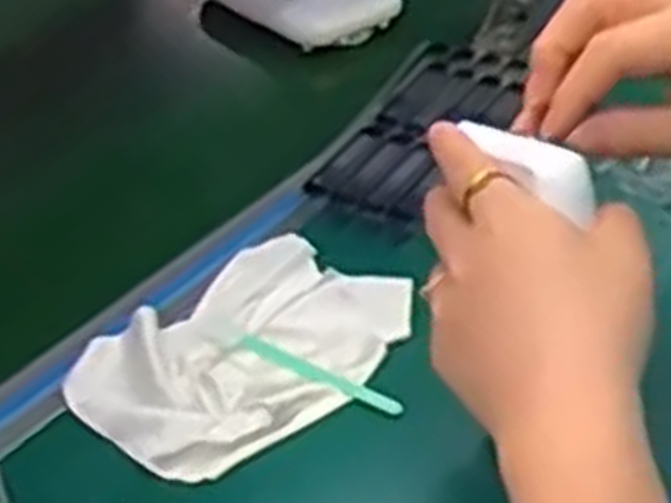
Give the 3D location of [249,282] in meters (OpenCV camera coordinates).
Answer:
(-0.046, 0.017, 0.700)

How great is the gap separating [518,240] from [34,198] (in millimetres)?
531

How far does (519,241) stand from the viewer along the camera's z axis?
0.483m

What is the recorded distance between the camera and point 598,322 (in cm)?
45.7

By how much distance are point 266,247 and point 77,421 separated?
153mm

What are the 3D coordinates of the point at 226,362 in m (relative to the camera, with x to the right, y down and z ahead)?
(-0.053, 0.054, 0.635)

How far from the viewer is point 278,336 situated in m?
0.669

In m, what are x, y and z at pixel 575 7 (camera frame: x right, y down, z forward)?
(0.094, -0.095, 0.510)

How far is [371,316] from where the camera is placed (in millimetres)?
672

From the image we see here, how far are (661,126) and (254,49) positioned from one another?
1.674 ft

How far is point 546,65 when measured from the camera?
1.680 feet

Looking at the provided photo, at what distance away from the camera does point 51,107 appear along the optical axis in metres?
0.961

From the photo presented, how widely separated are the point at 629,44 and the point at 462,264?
10.5cm

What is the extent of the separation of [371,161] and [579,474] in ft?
1.184

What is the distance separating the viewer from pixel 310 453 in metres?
0.611

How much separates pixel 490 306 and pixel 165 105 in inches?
21.10

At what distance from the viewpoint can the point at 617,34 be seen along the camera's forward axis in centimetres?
50.0

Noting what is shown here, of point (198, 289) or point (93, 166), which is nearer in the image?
point (198, 289)

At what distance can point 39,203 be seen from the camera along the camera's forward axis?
0.934 meters
